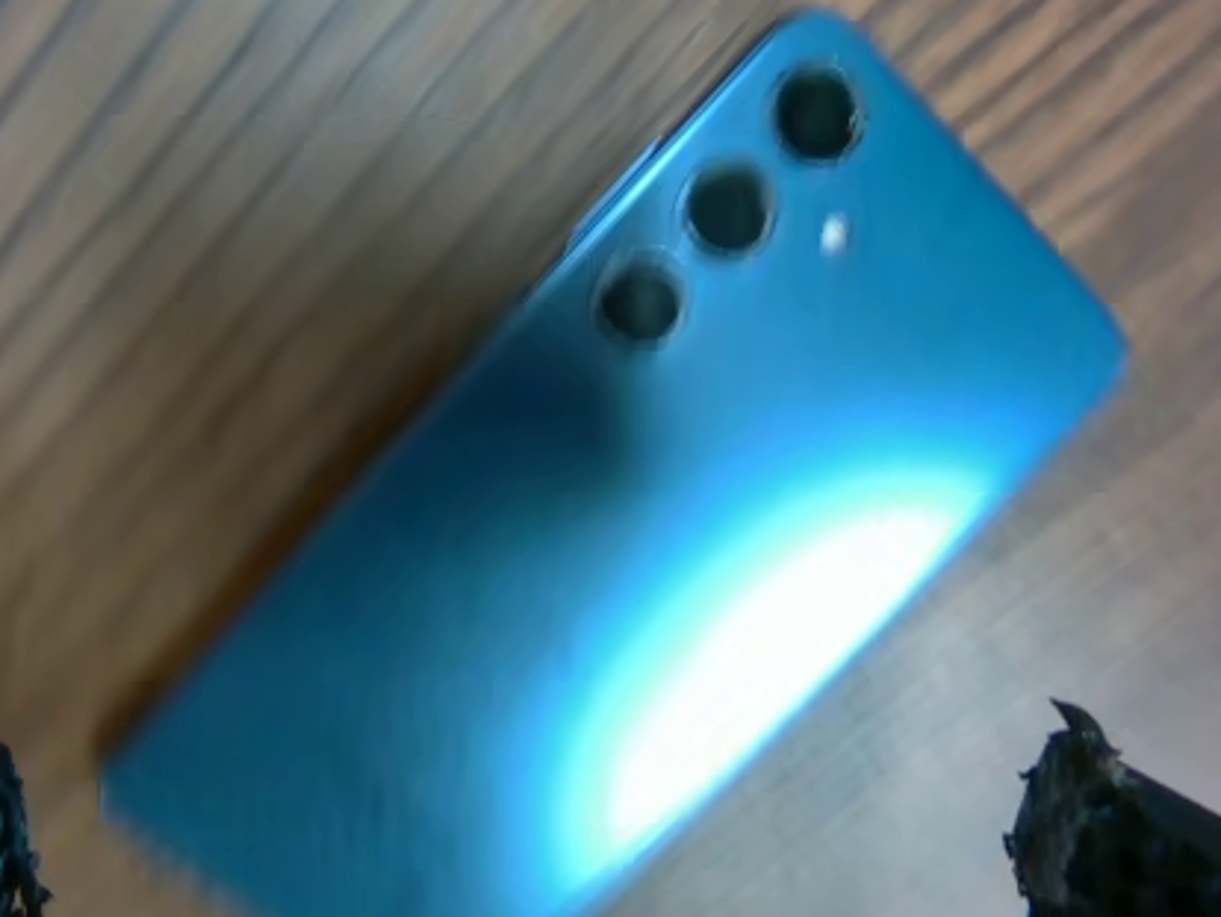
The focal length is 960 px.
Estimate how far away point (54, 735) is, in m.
0.149
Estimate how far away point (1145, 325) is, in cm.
14.7
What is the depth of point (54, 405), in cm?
13.8
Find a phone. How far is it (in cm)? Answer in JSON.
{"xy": [803, 355], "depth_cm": 13.7}
